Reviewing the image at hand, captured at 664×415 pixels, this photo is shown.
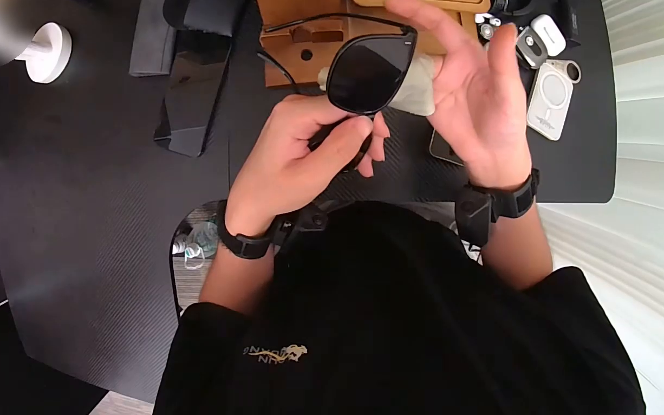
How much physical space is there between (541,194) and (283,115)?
672mm

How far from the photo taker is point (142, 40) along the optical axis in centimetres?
35.4

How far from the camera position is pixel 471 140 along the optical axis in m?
0.253

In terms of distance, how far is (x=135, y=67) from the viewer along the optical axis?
0.365 meters

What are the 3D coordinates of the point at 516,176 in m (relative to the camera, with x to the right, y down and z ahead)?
(0.163, -0.026, 0.262)

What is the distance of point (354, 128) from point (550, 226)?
674mm

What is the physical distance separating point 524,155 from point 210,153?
35.6 cm

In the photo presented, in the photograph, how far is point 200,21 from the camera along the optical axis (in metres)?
0.355

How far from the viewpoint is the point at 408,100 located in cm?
24.1

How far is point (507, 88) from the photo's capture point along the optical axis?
0.597 feet

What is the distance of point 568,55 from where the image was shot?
1.172ft

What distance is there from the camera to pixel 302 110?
215 millimetres

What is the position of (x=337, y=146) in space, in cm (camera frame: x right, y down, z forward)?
(0.4, -4.0, 21.5)

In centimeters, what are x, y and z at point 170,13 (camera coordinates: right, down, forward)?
(-20.8, -25.3, 34.3)

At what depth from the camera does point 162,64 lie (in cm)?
36.6
